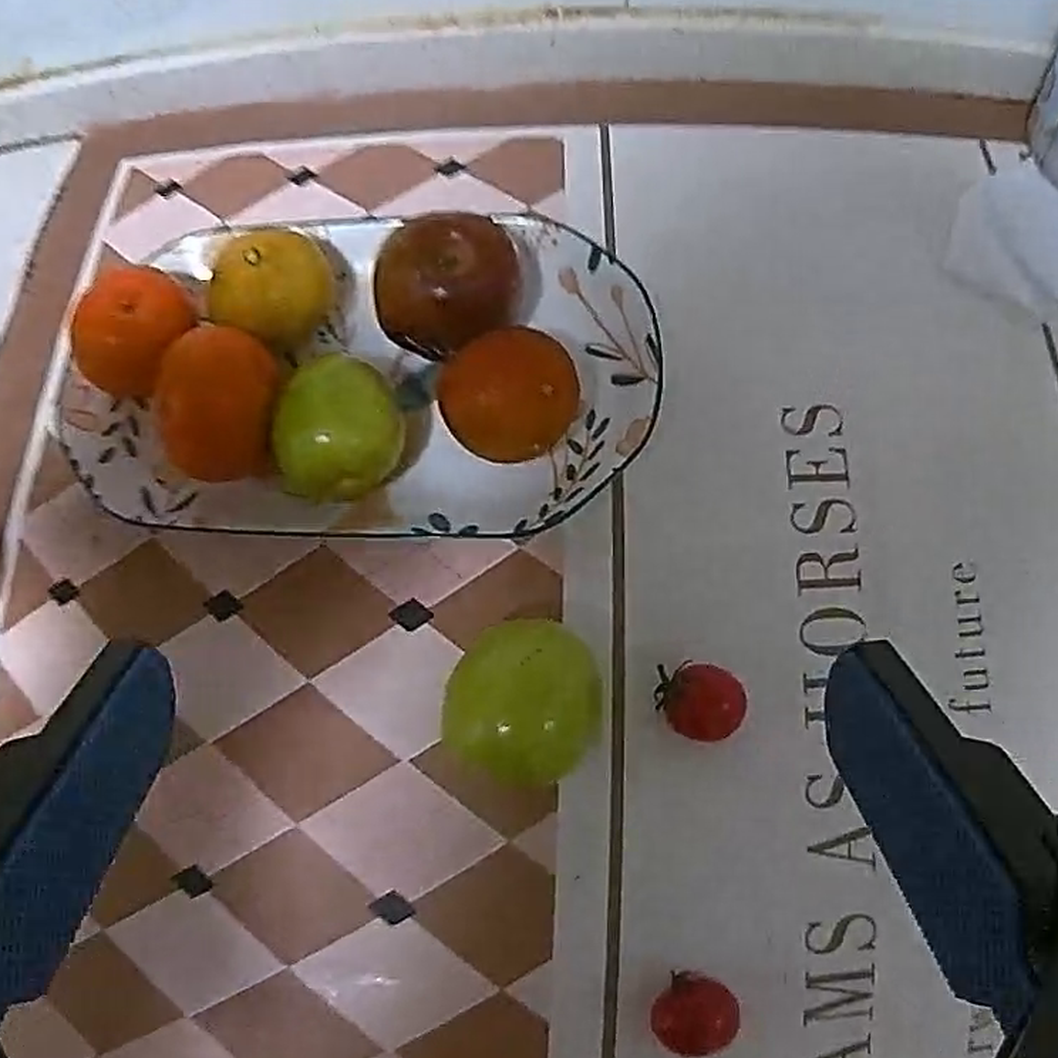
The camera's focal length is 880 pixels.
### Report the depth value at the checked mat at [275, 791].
322 mm

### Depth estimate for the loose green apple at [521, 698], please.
284 mm

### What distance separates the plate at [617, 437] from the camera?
360 mm

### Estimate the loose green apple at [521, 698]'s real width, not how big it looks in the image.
55 mm

